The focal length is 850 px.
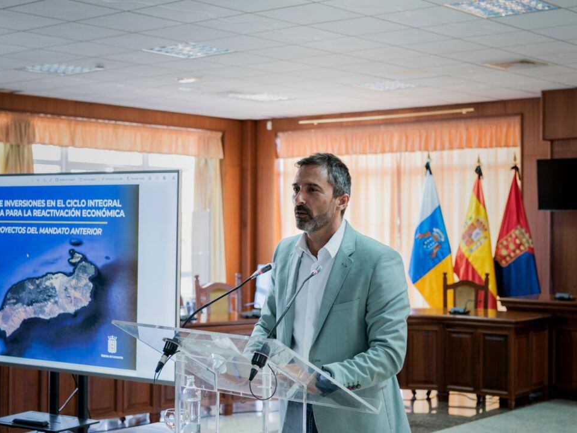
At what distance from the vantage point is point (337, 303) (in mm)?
2921

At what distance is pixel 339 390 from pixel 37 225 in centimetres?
173

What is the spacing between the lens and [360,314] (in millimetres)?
2901

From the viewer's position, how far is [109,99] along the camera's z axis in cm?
1087

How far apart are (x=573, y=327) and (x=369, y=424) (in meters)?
6.47

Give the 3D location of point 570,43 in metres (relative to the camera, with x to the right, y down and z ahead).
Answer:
(2.41, -1.48, 7.23)

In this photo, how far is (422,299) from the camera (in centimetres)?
1127

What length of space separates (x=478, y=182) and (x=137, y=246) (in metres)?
7.56

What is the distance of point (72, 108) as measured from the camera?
10.9m

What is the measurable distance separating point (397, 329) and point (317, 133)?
972 centimetres

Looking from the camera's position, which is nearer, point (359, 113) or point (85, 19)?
point (85, 19)

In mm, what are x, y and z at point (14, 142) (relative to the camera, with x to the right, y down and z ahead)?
(-3318, -893, 10283)

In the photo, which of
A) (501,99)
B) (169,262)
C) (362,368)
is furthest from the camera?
(501,99)

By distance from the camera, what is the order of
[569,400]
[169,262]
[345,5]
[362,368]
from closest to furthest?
[362,368] → [169,262] → [345,5] → [569,400]

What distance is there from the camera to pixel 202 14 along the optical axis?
6.30m

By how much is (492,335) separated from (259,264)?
18.3 feet

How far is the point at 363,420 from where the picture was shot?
282cm

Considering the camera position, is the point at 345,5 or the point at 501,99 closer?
the point at 345,5

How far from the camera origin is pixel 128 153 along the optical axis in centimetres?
1187

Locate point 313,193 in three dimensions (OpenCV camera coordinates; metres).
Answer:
(0.09, -0.08, 2.99)

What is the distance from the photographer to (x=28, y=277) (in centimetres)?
353

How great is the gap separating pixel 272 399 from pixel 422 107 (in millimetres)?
9117
